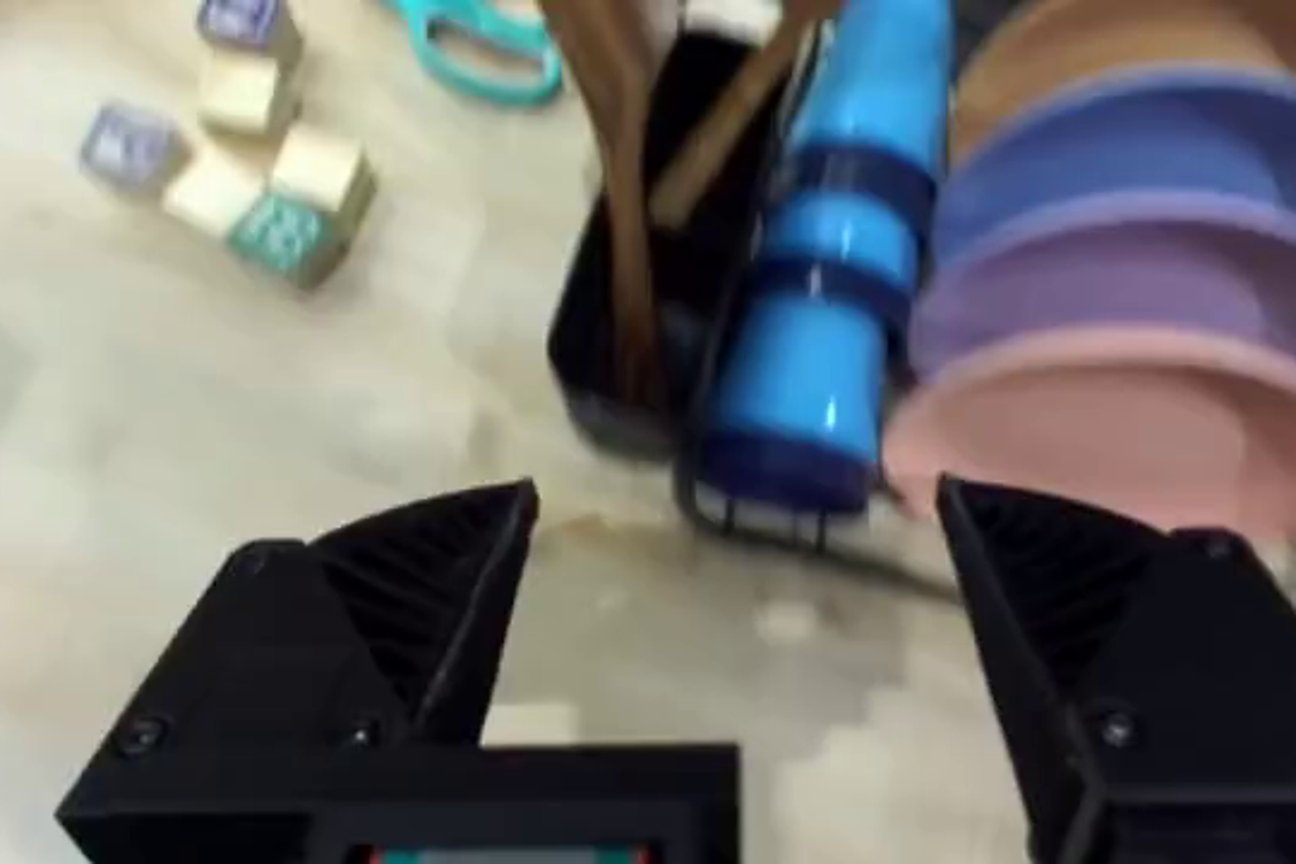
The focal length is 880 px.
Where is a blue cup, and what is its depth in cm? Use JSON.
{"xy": [793, 423], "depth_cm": 33.8}
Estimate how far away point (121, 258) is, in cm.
38.5
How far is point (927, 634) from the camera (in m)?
0.434
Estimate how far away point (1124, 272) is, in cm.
34.7
